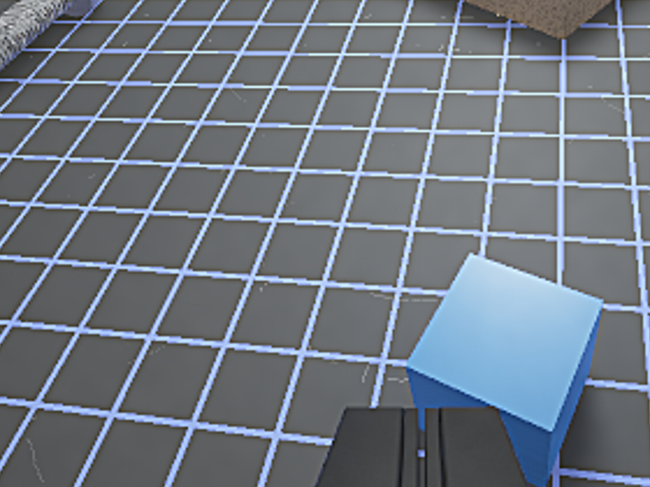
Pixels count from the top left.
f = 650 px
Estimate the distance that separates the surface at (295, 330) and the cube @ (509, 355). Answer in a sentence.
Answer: Taking depth into account, the surface at (295, 330) and the cube @ (509, 355) are 91 millimetres apart.
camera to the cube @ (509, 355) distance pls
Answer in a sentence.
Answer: The distance from the camera to the cube @ (509, 355) is 171 millimetres.
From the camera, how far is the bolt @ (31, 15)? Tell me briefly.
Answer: The camera depth at the bolt @ (31, 15) is 381 millimetres.
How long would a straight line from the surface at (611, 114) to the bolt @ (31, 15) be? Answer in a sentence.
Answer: The estimated distance from the bolt @ (31, 15) to the surface at (611, 114) is 320 millimetres.
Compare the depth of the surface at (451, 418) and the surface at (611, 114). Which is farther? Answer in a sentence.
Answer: Of the surface at (451, 418) and the surface at (611, 114), the more distant from the viewpoint is the surface at (611, 114).
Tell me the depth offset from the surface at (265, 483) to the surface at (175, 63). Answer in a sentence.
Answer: Relative to the camera, the surface at (175, 63) is deeper than the surface at (265, 483) by 157 millimetres.
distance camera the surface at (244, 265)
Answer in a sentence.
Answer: The z-distance from the camera to the surface at (244, 265) is 265 millimetres.
